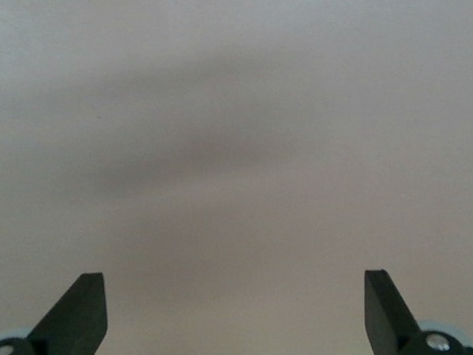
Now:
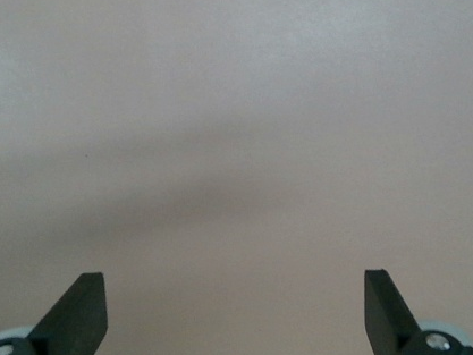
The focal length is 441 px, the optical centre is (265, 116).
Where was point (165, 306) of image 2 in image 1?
[194, 278]
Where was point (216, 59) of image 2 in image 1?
[242, 1]
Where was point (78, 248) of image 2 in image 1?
[97, 219]
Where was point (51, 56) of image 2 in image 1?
[49, 3]
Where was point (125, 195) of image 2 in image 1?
[144, 161]
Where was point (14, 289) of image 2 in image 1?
[33, 261]
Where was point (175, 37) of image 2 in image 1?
out of view
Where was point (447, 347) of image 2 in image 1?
on the gripper
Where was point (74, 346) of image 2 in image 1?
on the gripper
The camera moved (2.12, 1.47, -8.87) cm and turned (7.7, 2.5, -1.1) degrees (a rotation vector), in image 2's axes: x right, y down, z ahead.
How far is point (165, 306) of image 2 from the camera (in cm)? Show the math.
Match in image 1: (194, 278)
Lens distortion: small
Without the rotation = (194, 278) rotated by (-7.7, -2.5, 1.1) degrees = (165, 349)
Shift in y = 349 − 306 = 43 px
Pixels from centre = 349 − 116 = 233 px
Depth = (focal length × move down − pixels from centre × move ahead) / shift = (441 × 1.47 − 233 × (-8.87)) / 43 = (648.27 − (-2066.71)) / 43 = 2714.98 / 43 = 63.1 cm
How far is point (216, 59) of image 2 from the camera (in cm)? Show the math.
Match in image 1: (242, 1)
Lens distortion: small
Without the rotation = (242, 1) rotated by (-7.7, -2.5, 1.1) degrees = (225, 62)
Shift in x = 225 − 216 = 9 px, too small to triangulate
Estimated depth ≈ 60.8 cm
